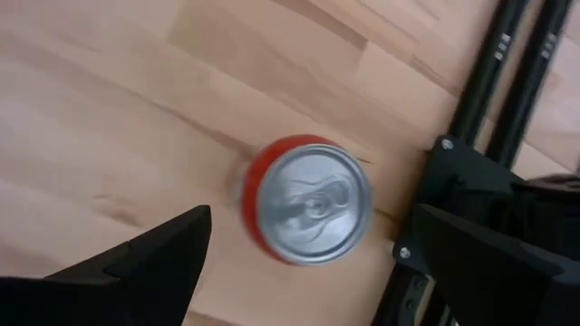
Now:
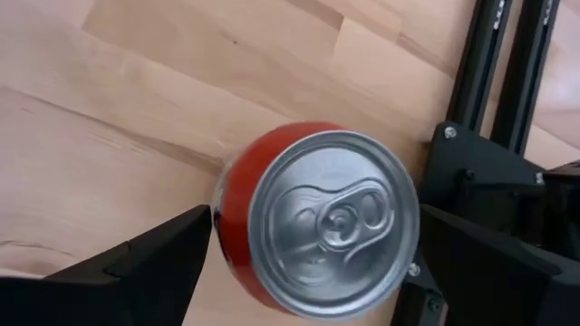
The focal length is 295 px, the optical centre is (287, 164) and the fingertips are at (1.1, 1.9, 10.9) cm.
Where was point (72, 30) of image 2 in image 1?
[158, 41]
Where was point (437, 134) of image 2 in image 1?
[436, 145]
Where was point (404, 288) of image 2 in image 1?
[396, 268]
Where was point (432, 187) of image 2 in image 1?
[427, 189]
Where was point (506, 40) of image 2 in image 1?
[507, 69]
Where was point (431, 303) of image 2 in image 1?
[417, 282]
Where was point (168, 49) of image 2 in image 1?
[227, 59]
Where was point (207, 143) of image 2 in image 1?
[244, 134]
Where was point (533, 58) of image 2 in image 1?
[530, 86]
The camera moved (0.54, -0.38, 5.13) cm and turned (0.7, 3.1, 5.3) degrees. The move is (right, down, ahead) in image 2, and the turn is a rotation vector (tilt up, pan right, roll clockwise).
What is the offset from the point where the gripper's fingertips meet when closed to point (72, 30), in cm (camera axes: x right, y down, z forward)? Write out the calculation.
Same point in image 1: (158, 41)
Lens distortion: small
With the camera's turn undone = (158, 41) rotated by (-0.7, -3.1, -5.3) degrees = (128, 55)
Shift in x = 128 − 72 = 56 px
Pixels from centre = 128 − 287 = -159 px
Depth = (focal length × move right − pixels from centre × move ahead) ÷ shift = (295 × 0.54 − (-159) × 5.13) ÷ 56 = (159.3 − (-815.67)) ÷ 56 = 974.97 ÷ 56 = 17.4 cm
Right of the camera ≈ -12.9 cm
Down from the camera ≈ -8.0 cm
Offset = (right, down, depth) − fingertips = (-12.9, -8.0, 17.4) − (1.1, 1.9, 10.9) = (-14.0, -9.9, 6.5) cm
Between the fingers? no
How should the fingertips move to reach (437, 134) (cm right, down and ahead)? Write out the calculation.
Same point in image 1: (436, 145)
Lens distortion: small
With the camera's turn undone = (436, 145) rotated by (-0.7, -3.1, -5.3) degrees = (414, 136)
Shift in x = 414 − 437 = -23 px
Pixels from centre = 414 − 287 = 127 px
Depth = (focal length × move right − pixels from centre × move ahead) ÷ shift = (295 × 0.54 − 127 × 5.13) ÷ (-23) = (159.3 − 651.51) ÷ (-23) = -492.21 ÷ (-23) = 21.4 cm
Right of the camera = (x − centre x) × depth ÷ focal length = (437 − 287) × 21.4 ÷ 295 = 10.9 cm
Down from the camera = (y − centre y) × depth ÷ focal length = (134 − 164) × 21.4 ÷ 295 = -2.2 cm
Offset = (right, down, depth) − fingertips = (10.9, -2.2, 21.4) − (1.1, 1.9, 10.9) = (9.8, -4.1, 10.5) cm
Between the fingers? no
